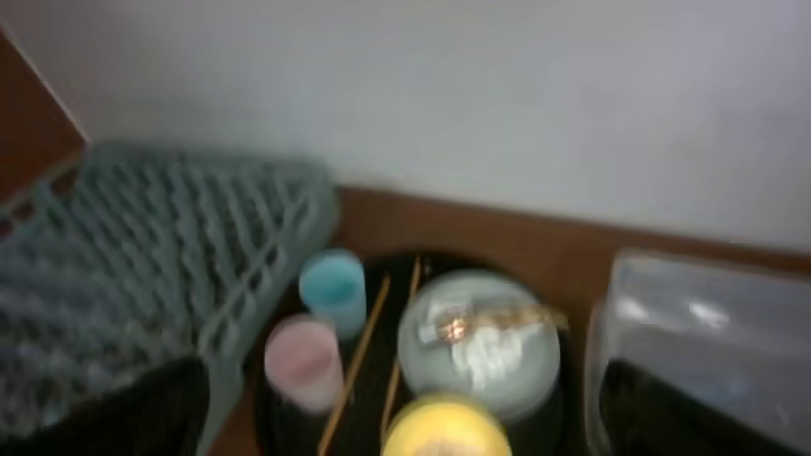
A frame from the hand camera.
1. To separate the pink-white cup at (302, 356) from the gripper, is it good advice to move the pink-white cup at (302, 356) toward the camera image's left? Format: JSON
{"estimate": "yes"}
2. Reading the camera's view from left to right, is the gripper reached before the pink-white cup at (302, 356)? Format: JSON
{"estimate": "no"}
